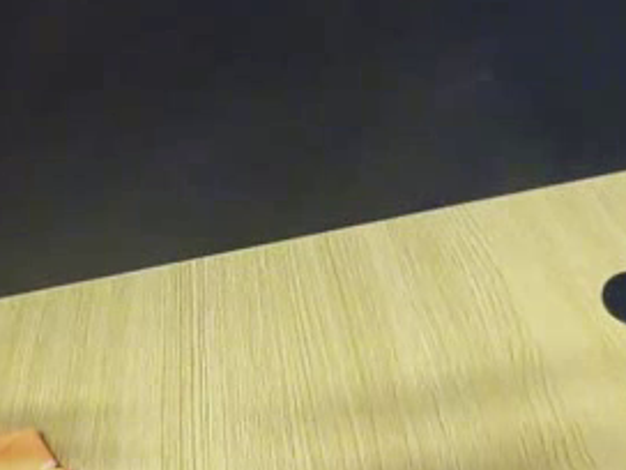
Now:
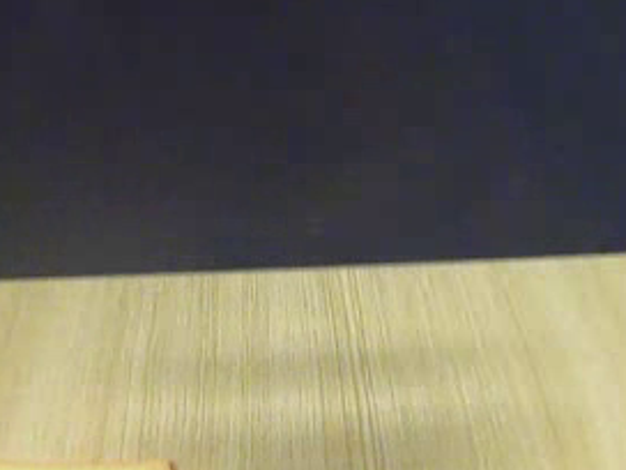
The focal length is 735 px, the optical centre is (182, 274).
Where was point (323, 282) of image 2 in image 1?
[177, 275]
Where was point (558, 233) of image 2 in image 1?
[370, 200]
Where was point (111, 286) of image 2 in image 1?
[15, 304]
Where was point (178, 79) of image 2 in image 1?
out of view
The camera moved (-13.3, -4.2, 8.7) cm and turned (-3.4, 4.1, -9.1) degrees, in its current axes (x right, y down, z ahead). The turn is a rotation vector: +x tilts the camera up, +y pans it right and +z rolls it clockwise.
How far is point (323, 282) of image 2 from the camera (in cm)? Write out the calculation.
Match in image 1: (177, 275)
Lens distortion: small
With the camera's turn undone = (177, 275) rotated by (3.4, -4.1, 9.1) degrees = (128, 226)
Parallax in x = 128 - 323 = -195 px
Pixels from centre = 128 - 182 = -54 px
Depth = (focal length × move right - pixels from centre × move ahead) / parallax = (735 × (-13.3) - (-54) × 8.7) / (-195) = (-9775.5 - (-469.8)) / (-195) = -9305.7 / (-195) = 47.7 cm
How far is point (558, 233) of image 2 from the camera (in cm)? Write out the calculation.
Match in image 1: (370, 200)
Lens distortion: too large to triangulate
Depth by eye ≈ 42.8 cm
